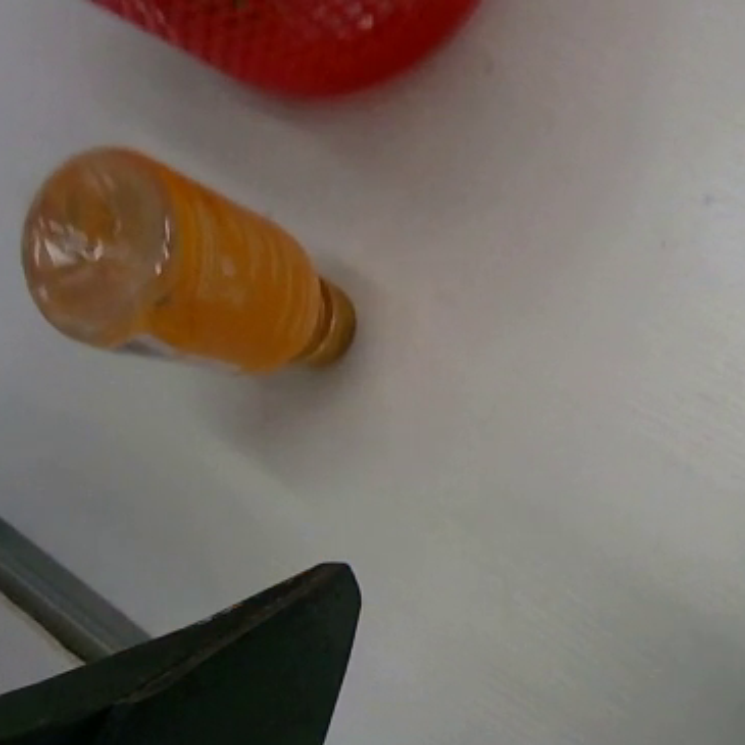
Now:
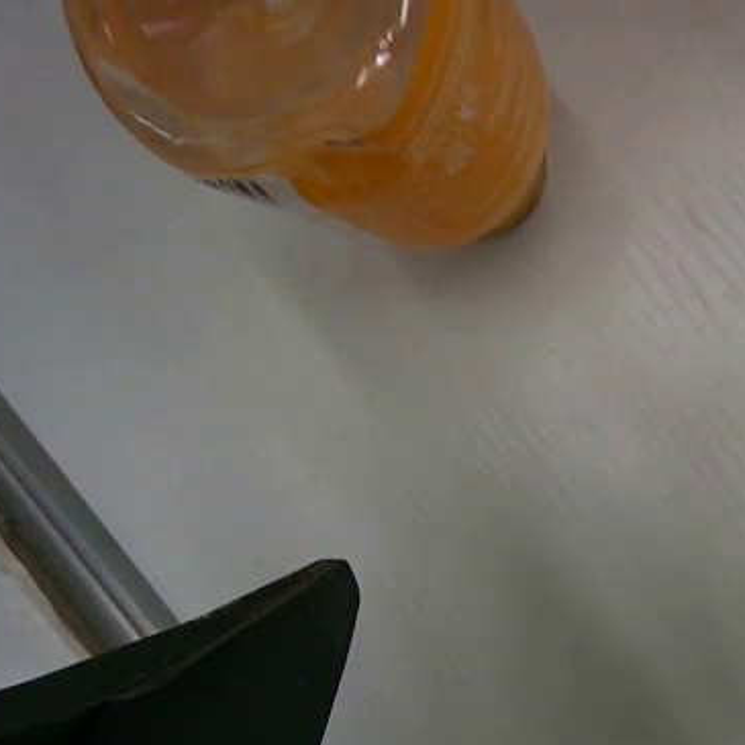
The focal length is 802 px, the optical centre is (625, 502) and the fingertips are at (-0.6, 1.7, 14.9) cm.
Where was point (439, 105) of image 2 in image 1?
[209, 269]
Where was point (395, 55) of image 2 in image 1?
[171, 251]
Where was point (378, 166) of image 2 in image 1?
[188, 310]
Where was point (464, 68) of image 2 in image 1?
[214, 247]
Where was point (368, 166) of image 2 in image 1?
[183, 312]
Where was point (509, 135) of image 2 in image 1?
[273, 281]
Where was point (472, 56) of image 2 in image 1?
[217, 240]
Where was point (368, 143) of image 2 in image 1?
[174, 298]
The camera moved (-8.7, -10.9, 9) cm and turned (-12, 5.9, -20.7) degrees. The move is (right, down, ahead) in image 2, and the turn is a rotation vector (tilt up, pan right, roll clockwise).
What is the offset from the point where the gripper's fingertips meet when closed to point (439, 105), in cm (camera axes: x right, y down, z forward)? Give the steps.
Match in image 1: (209, 269)
Lens distortion: small
Without the rotation = (209, 269) rotated by (12, -5.9, 20.7) degrees = (209, -125)
Shift in x = 209 - 439 = -230 px
Pixels from centre = 209 - 625 = -416 px
Depth = (focal length × move right - pixels from centre × move ahead) / shift = (802 × (-8.7) - (-416) × 9) / (-230) = (-6977.4 - (-3744)) / (-230) = -3233.4 / (-230) = 14.1 cm
Right of the camera = (x - centre x) × depth / focal length = (439 - 625) × 14.1 / 802 = -3.3 cm
Down from the camera = (y - centre y) × depth / focal length = (105 - 502) × 14.1 / 802 = -7.0 cm
From the fingertips = (right, down, depth) - fingertips = (-3.3, -7.0, 14.1) - (-0.6, 1.7, 14.9) = (-2.7, -8.7, -0.8) cm
Between the fingers? no
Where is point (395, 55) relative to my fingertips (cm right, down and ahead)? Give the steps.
Match in image 1: (171, 251)
Lens distortion: small
Without the rotation = (171, 251) rotated by (12, -5.9, 20.7) degrees = (169, -168)
Shift in x = 169 - 395 = -226 px
Pixels from centre = 169 - 625 = -456 px
Depth = (focal length × move right - pixels from centre × move ahead) / shift = (802 × (-8.7) - (-456) × 9) / (-226) = (-6977.4 - (-4104)) / (-226) = -2873.4 / (-226) = 12.7 cm
Right of the camera = (x - centre x) × depth / focal length = (395 - 625) × 12.7 / 802 = -3.6 cm
Down from the camera = (y - centre y) × depth / focal length = (55 - 502) × 12.7 / 802 = -7.1 cm
From the fingertips = (right, down, depth) - fingertips = (-3.6, -7.1, 12.7) - (-0.6, 1.7, 14.9) = (-3.0, -8.8, -2.2) cm
Between the fingers? no
